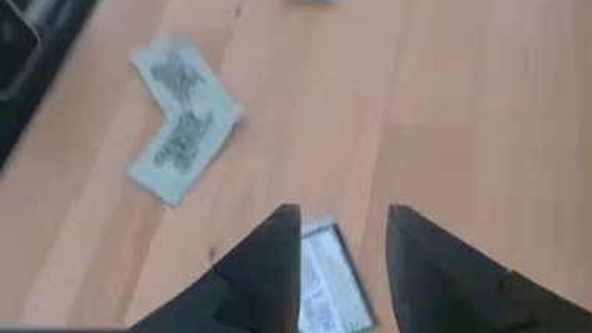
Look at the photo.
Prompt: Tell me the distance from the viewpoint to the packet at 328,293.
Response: 21.2 cm

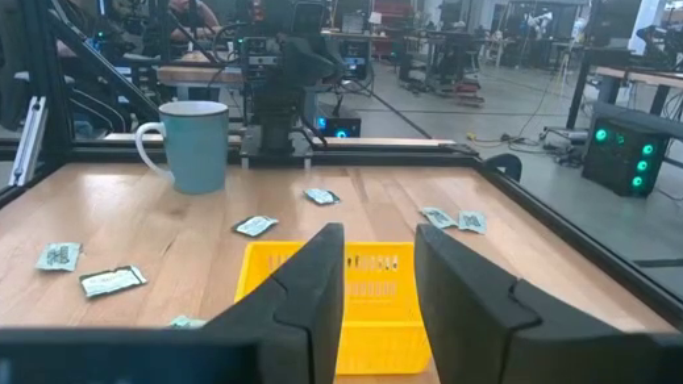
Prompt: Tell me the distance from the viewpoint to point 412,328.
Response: 28.7 cm

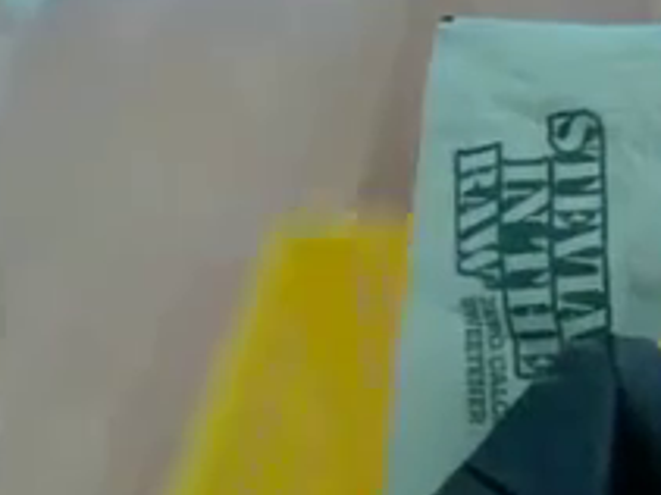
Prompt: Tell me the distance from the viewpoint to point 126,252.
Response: 33.1 cm

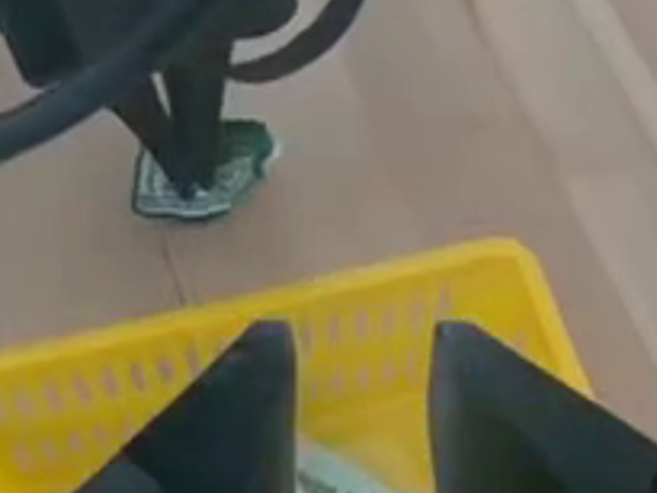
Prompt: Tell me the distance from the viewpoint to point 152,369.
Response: 24.5 cm

